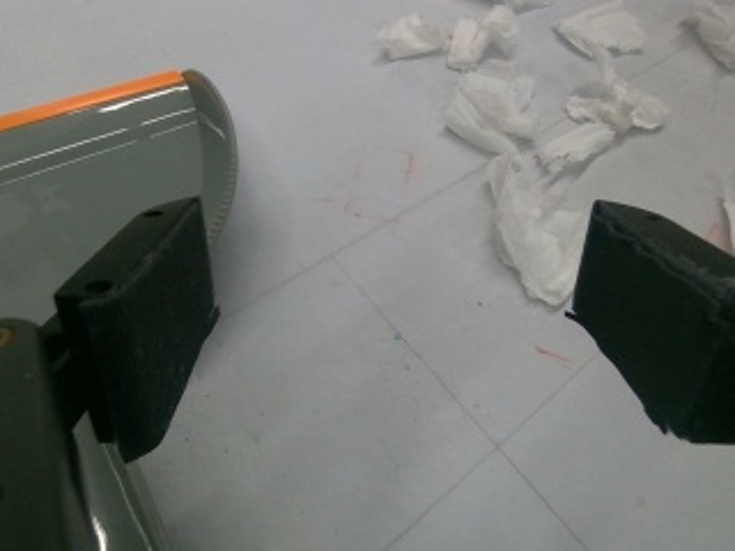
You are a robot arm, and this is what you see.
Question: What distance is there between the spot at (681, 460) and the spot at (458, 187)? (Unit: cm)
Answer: roughly 13.4 cm

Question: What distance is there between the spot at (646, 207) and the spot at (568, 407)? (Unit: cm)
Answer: roughly 11.0 cm

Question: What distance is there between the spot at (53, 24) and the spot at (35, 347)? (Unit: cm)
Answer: roughly 27.1 cm

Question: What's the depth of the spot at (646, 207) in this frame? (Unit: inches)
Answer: Roughly 9.0 in from the viewpoint.

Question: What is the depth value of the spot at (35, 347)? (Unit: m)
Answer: Maybe 0.068 m.

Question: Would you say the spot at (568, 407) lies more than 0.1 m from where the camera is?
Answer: Yes.

